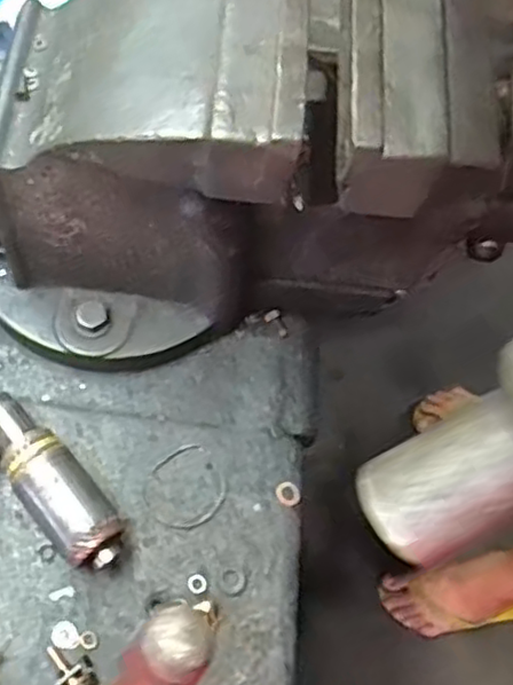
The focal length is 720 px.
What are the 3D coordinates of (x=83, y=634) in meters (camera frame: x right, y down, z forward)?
(-0.123, 0.205, 0.490)

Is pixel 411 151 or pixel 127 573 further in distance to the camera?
pixel 127 573

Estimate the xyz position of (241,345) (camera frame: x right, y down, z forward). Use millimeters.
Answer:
(-16, 2, 601)

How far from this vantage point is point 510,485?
0.158m

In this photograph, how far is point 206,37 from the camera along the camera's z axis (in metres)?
0.383

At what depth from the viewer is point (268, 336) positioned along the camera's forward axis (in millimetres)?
606

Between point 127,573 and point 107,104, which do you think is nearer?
point 107,104

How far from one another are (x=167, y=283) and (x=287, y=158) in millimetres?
220

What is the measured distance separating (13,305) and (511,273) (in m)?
1.404

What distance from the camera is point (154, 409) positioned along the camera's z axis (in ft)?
1.867

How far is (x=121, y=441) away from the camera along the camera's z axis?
0.554m

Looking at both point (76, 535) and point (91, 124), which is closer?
point (91, 124)

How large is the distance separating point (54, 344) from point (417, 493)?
16.80 inches

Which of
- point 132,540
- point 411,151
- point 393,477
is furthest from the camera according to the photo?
point 132,540

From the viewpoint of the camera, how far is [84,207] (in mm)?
459

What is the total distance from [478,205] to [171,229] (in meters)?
0.195

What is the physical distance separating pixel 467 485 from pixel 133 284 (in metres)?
0.433

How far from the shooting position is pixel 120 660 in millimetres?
495

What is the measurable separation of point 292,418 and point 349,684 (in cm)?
130.9

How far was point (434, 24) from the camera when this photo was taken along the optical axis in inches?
15.70

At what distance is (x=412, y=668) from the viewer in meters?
1.654

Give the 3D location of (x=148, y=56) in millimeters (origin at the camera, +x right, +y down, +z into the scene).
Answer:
(-60, -155, 383)

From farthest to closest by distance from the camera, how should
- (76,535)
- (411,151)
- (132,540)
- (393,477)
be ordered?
(132,540) → (76,535) → (411,151) → (393,477)
